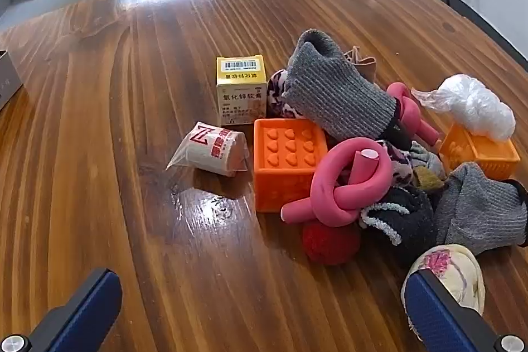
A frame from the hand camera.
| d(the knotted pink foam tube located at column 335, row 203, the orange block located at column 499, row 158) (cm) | 16.1 |
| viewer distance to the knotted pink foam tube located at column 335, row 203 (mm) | 204 |
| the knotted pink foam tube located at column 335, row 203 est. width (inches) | 1.4 |
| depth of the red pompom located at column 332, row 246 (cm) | 21.4 |
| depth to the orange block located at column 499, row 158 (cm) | 23.8 |
